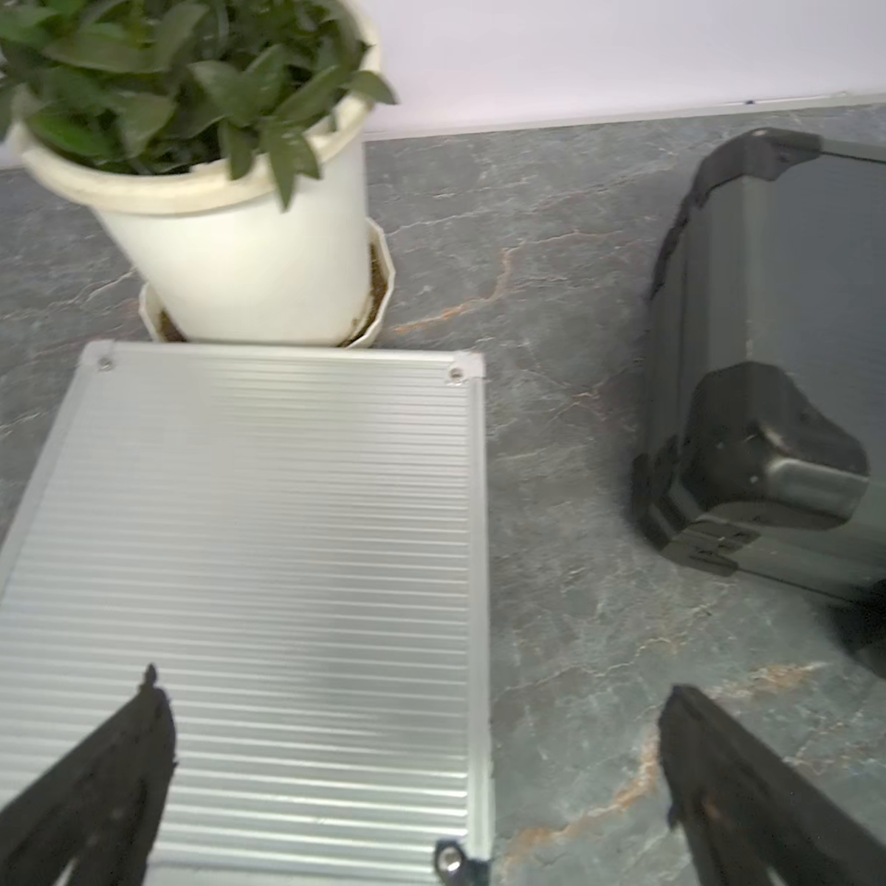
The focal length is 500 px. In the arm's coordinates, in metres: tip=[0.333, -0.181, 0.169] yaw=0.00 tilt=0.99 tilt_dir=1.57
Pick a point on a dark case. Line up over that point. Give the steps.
Dark case: at (879, 306)
Going straight down, the gripper lands at: (404, 730)
Gap right in the image ≈ 0.196 m
Gap up in the image ≈ 0.140 m
Image right, in the arm's axes = (cos(yaw), sin(yaw)) = (cos(0.00), sin(0.00)) = (1.000, 0.000)
Image up, in the arm's axes = (-sin(yaw), cos(yaw)) = (0.000, 1.000)
Move = gap right · image right + gap up · image up = 0.196 · (1.000, 0.000) + 0.140 · (0.000, 1.000) = (0.196, 0.140) m
Target = tip + move = (0.333, -0.181) + (0.196, 0.140) = (0.529, -0.041) m
Distance to move = √(0.196² + 0.140²) = 0.241 m
Lined up before moving (within 0.02 m)? 0.241 ≥ 0.02, so no
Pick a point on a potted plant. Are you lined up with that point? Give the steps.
Potted plant: at (185, 115)
Going straight down, the gripper lands at: (404, 730)
Gap right in the image ≈ -0.078 m
Gap up in the image ≈ 0.182 m
Image right, in the arm's axes = (cos(yaw), sin(yaw)) = (cos(0.00), sin(0.00)) = (1.000, 0.000)
Image up, in the arm's axes = (-sin(yaw), cos(yaw)) = (0.000, 1.000)
Move = gap right · image right + gap up · image up = -0.078 · (1.000, 0.000) + 0.182 · (0.000, 1.000) = (-0.078, 0.182) m
Target = tip + move = (0.333, -0.181) + (-0.078, 0.182) = (0.255, 0.001) m
Distance to move = √((-0.078)² + 0.182²) = 0.198 m
Lined up (within 0.02 m)? 0.198 ≥ 0.02, so no
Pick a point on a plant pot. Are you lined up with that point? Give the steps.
Plant pot: at (254, 272)
Going straight down, the gripper lands at: (404, 730)
Gap right in the image ≈ -0.072 m
Gap up in the image ≈ 0.183 m
Image right, in the arm's axes = (cos(yaw), sin(yaw)) = (cos(0.00), sin(0.00)) = (1.000, 0.000)
Image up, in the arm's axes = (-sin(yaw), cos(yaw)) = (0.000, 1.000)
Move = gap right · image right + gap up · image up = -0.072 · (1.000, 0.000) + 0.183 · (0.000, 1.000) = (-0.072, 0.183) m
Target = tip + move = (0.333, -0.181) + (-0.072, 0.183) = (0.261, 0.002) m
Distance to move = √((-0.072)² + 0.183²) = 0.197 m
Lined up (within 0.02 m)? 0.197 ≥ 0.02, so no
